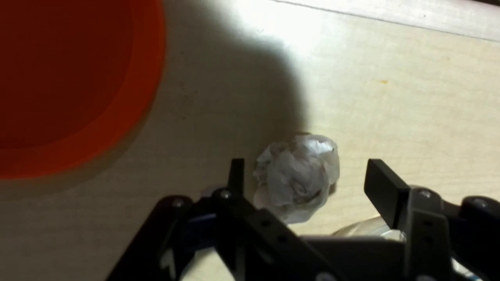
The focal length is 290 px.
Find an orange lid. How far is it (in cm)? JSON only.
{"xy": [74, 78], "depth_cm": 15.0}
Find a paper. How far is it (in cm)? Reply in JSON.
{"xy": [299, 180], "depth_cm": 16.6}
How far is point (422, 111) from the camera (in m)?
0.201
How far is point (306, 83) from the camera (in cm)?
17.9
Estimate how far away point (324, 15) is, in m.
0.169
